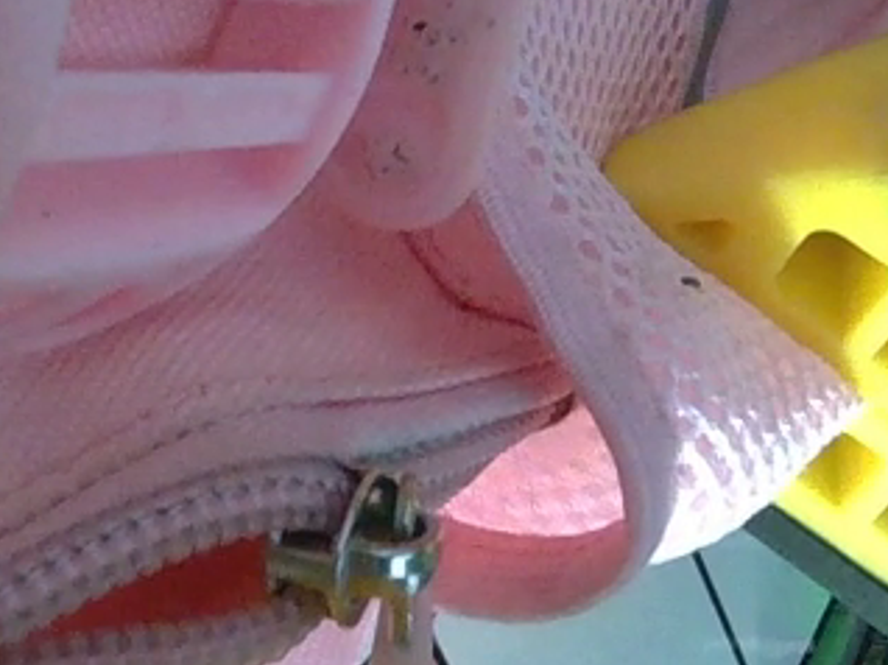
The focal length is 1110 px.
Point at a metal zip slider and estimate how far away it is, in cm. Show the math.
Position in the image: (381, 557)
Endpoints: (329, 616), (386, 473)
Span in the image = sqrt((386 - 329)^2 + (616 - 473)^2) = 154 px
True span: about 1.2 cm
Distance from the camera = focal length * true span / span in the image = 1110 * 1.2 / 154 = 8.6 cm
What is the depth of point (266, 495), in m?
0.080
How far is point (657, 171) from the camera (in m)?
0.126
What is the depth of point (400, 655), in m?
0.082
